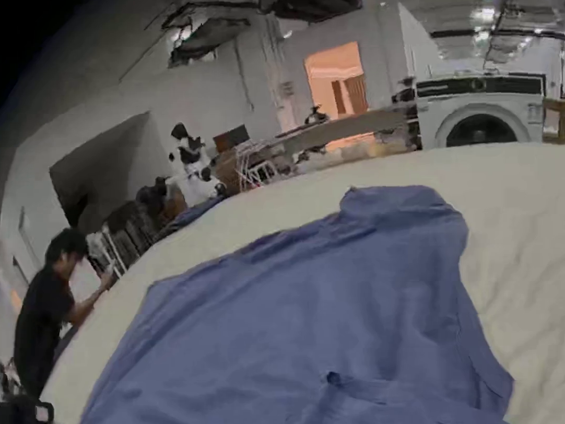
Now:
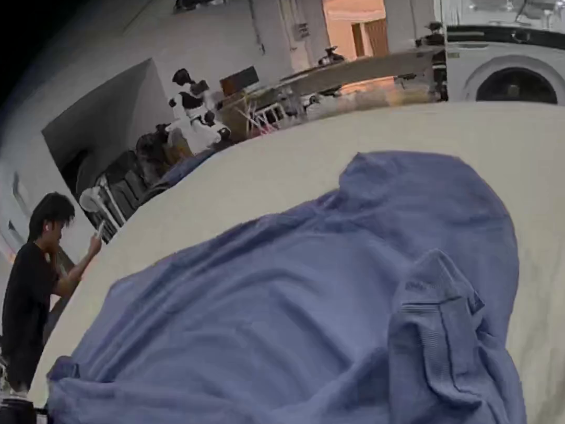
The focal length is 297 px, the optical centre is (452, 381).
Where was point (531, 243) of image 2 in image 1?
[473, 231]
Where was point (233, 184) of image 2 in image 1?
[246, 217]
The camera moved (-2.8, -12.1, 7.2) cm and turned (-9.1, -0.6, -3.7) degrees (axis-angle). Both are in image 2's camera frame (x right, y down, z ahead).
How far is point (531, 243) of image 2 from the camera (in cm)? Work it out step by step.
Match in image 1: (473, 231)
Lens distortion: too large to triangulate
Depth ≈ 25.1 cm
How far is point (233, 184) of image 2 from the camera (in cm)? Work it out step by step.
Match in image 1: (246, 217)
Lens distortion: too large to triangulate
Depth ≈ 40.7 cm
